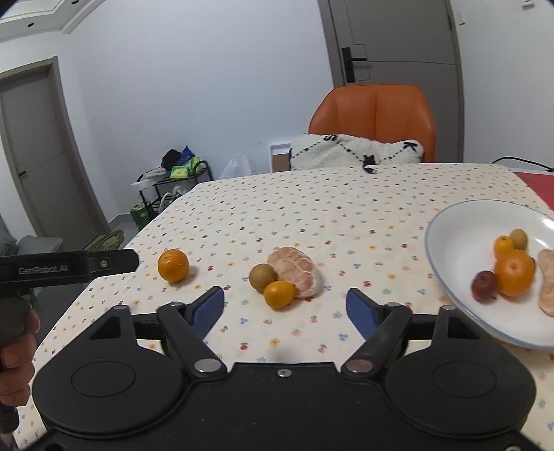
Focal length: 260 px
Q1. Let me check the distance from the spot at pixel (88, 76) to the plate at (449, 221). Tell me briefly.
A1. 282.8 cm or so.

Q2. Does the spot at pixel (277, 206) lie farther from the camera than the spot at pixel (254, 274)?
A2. yes

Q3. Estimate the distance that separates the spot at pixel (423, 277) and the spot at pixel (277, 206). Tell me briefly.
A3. Roughly 24.6 cm.

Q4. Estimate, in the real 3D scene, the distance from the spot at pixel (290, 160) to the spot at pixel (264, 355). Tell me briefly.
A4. Roughly 79.7 cm in a straight line.

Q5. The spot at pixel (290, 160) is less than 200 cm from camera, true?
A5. yes

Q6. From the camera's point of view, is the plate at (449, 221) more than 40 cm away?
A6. no

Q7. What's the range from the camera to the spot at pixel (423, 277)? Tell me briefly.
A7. Close to 21.6 cm.

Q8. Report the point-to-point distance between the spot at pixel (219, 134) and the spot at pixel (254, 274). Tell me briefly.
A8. Looks like 172.9 cm.

